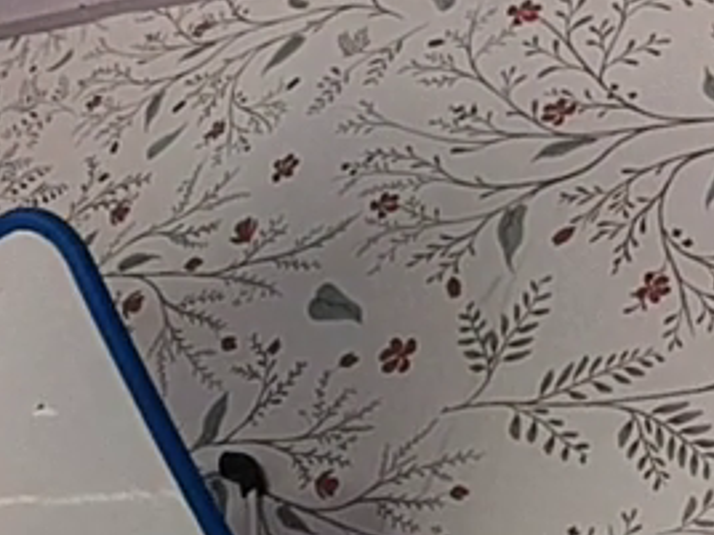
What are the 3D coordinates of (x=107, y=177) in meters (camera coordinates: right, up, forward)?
(-0.155, 0.058, 0.553)

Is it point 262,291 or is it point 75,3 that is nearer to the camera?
point 262,291

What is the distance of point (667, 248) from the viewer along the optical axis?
13.25 inches

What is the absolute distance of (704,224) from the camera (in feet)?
1.09

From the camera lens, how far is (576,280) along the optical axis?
349 millimetres

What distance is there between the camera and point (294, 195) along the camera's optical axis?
1.495 ft

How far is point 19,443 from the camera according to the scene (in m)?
0.26

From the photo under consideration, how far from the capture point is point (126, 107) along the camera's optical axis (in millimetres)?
584

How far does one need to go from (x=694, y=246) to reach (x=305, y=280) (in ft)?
0.58

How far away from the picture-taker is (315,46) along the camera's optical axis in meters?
0.52

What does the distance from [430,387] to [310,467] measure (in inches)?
2.36

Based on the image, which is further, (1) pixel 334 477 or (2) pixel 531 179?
(2) pixel 531 179

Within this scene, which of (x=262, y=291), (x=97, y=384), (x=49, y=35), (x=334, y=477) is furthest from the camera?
(x=49, y=35)

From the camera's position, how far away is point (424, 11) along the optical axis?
19.05 inches

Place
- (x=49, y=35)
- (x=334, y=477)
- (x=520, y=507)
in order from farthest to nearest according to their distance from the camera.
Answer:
(x=49, y=35) > (x=334, y=477) > (x=520, y=507)

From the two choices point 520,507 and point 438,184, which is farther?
point 438,184

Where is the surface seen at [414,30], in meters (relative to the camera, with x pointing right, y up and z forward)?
(0.029, 0.128, 0.479)

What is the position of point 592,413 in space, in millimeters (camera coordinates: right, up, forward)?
(85, -52, 317)

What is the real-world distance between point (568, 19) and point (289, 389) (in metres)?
0.22

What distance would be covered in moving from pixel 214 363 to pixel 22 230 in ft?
0.65

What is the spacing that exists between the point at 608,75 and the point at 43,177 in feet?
1.25

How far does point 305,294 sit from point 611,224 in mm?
143

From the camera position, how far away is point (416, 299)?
0.38 metres
